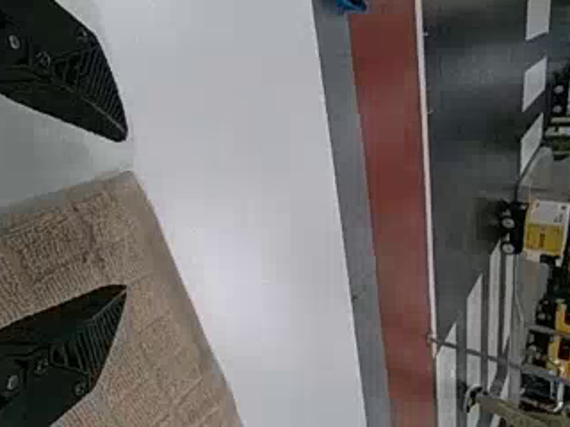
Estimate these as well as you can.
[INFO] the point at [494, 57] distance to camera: 4.1 metres
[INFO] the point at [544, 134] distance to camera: 7.5 metres
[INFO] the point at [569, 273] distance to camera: 8.8 metres
